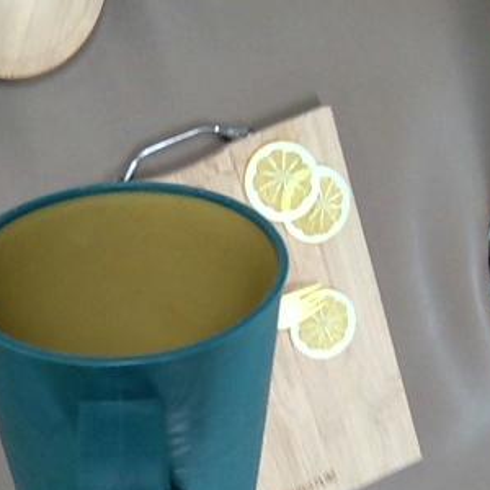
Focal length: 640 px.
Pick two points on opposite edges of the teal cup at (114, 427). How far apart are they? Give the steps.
Real span ≈ 6.8 cm
Opposite edges: (9, 461), (269, 379)
Apparent span = √((269 − 9)² + (461 − 379)²) = 273 px
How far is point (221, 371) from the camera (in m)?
0.135
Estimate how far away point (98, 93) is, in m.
0.454
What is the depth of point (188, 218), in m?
0.183
